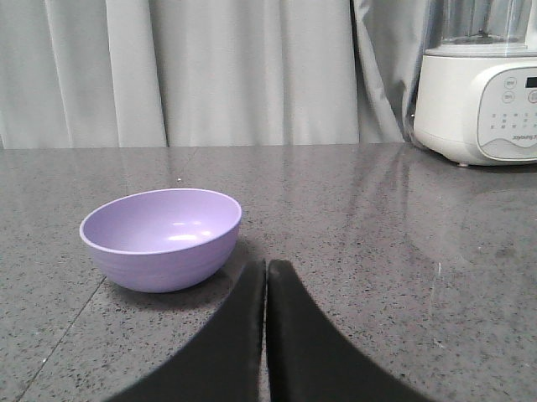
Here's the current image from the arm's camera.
(1) what's the side-to-side gap from the fingers to the lavender bowl at pixel 161,240
[cm] Leave out the unit. Use signs: + is right.
Solution: -10.0
(2) How far forward, along the gripper's axis, is the lavender bowl at pixel 161,240 from the tips of the jaws? [cm] Leave out the unit.
Solution: 25.9
